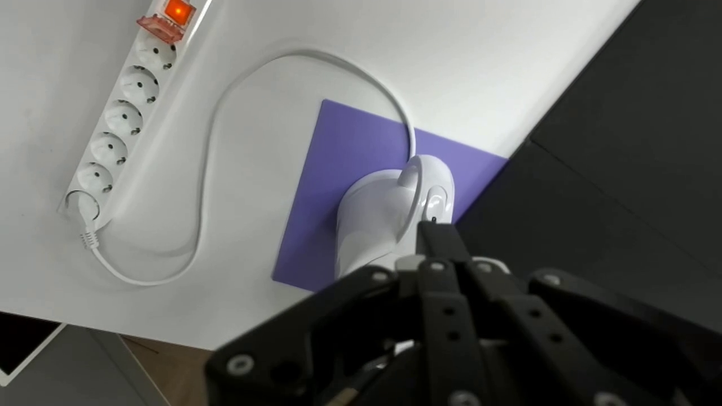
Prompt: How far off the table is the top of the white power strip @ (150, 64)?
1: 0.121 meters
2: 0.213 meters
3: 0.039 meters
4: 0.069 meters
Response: 3

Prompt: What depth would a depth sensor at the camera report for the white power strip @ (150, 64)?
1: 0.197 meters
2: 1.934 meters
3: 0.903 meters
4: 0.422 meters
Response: 4

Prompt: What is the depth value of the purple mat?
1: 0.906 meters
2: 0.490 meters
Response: 2

